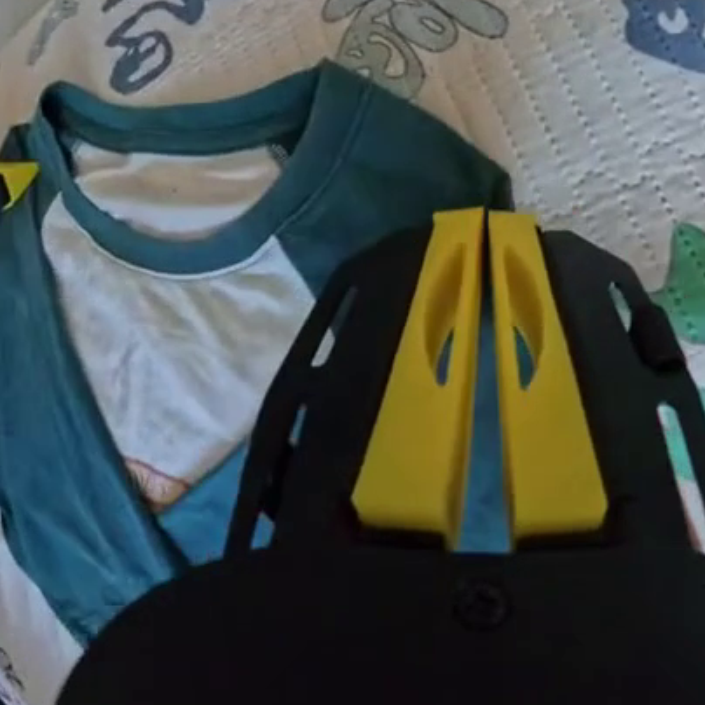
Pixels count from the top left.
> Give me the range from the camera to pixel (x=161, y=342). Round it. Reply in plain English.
The distance between the lens and pixel (x=161, y=342) is 27 cm.
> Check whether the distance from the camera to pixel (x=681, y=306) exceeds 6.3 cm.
yep
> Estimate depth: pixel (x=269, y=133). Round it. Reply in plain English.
Pixel (x=269, y=133) appears at a camera distance of 22 cm.
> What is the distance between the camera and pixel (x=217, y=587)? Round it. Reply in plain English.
The distance from the camera to pixel (x=217, y=587) is 6 cm.
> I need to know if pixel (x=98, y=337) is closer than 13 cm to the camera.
nope
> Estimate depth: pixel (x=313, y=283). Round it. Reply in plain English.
The camera is separated from pixel (x=313, y=283) by 22 cm.
